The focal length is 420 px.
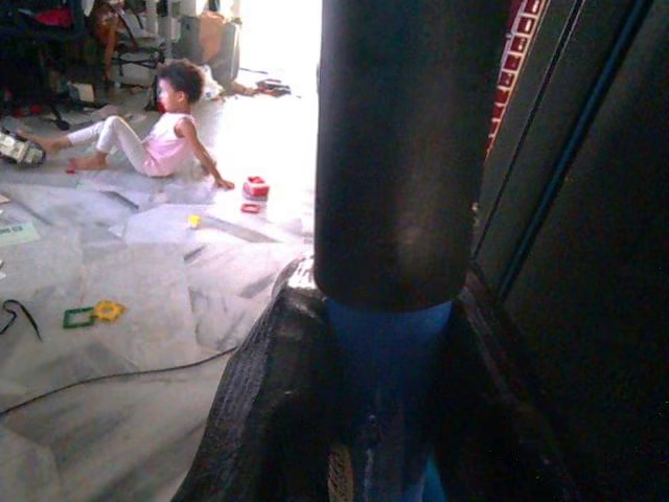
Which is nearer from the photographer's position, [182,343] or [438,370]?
[438,370]

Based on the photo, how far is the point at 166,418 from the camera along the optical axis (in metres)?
0.93

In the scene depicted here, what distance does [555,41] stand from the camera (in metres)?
0.47

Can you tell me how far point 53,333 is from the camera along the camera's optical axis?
3.547 feet

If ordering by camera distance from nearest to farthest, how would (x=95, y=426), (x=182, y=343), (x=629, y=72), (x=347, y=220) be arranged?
1. (x=347, y=220)
2. (x=629, y=72)
3. (x=95, y=426)
4. (x=182, y=343)

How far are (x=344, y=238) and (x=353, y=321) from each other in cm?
1.3

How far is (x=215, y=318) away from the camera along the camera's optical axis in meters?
1.23

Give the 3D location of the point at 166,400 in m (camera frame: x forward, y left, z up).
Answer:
(0.972, 0.386, -0.351)

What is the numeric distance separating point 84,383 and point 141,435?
20.6cm

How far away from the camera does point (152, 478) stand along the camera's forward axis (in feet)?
2.71

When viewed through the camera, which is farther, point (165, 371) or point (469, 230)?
point (165, 371)

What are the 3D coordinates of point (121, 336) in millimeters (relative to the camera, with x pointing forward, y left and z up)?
(1111, 559, -234)

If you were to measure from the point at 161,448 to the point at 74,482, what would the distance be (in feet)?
0.51

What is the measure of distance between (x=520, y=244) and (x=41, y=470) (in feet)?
3.13

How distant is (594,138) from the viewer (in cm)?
52.5

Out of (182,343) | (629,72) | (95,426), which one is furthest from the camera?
(182,343)

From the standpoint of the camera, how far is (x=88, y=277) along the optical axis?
4.187 feet

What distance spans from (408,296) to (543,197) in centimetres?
58.8

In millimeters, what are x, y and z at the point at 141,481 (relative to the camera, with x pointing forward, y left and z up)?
(818, 373, -453)

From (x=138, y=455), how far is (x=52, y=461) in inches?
6.02

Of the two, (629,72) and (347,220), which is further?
(629,72)

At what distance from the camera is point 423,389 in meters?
0.07

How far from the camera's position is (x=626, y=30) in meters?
0.47
